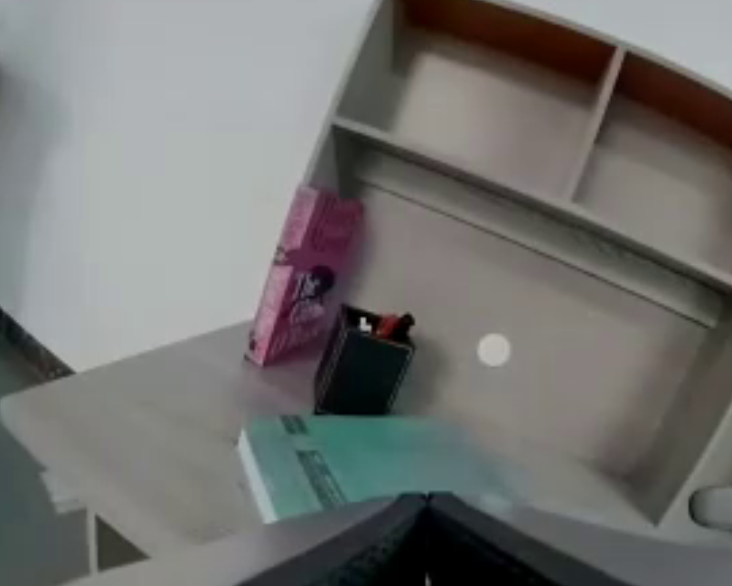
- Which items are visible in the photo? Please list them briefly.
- Desk with shelves, pink box, black holder, green book, gripper
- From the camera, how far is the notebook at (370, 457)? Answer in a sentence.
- The camera is 38.2 centimetres from the notebook at (370, 457).
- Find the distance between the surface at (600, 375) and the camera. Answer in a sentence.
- The surface at (600, 375) sits about 54.9 centimetres away.
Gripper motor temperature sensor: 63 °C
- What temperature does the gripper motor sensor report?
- The gripper motor sensor reports a temperature of 63 °C.
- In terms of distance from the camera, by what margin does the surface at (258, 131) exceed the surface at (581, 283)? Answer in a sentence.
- Depth difference is 14.7 centimetres.
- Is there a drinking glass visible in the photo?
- No, there is no drinking glass visible in the photo.
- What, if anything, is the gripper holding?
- Nothing apparent
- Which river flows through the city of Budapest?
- The Danube
